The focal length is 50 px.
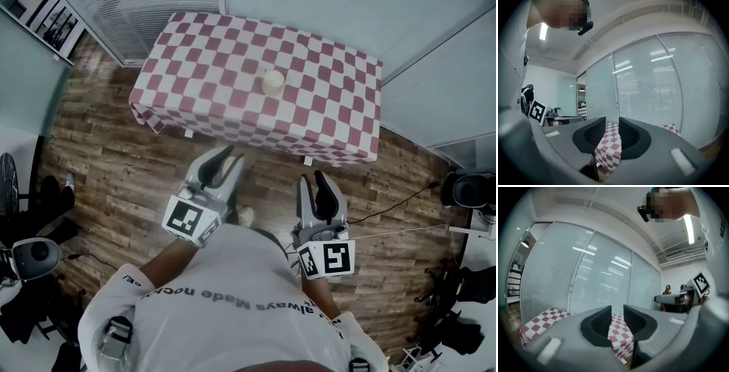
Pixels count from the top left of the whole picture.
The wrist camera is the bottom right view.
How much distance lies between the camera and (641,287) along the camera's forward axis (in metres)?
1.596

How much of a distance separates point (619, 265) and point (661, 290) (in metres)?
2.916

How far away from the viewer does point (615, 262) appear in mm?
1242

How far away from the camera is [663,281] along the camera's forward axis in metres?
2.567

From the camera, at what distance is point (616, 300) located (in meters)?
1.135

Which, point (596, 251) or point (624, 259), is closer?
point (596, 251)

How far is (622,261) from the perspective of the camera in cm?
133.5

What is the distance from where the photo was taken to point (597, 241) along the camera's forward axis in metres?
1.084

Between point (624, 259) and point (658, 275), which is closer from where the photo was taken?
point (624, 259)

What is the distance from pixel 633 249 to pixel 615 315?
6.395 feet

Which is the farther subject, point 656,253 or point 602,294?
point 656,253

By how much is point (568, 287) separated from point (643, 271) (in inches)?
80.24

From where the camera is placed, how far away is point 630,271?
4.687 ft

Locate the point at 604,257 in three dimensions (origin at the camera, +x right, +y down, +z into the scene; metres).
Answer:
(-0.247, -0.474, 1.120)

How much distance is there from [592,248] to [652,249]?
123.93 inches

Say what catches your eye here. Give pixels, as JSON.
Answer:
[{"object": "person", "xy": [667, 290]}]

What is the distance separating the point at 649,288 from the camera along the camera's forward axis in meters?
1.842

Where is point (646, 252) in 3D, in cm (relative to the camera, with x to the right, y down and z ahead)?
(130.4, -112.4, 202.8)
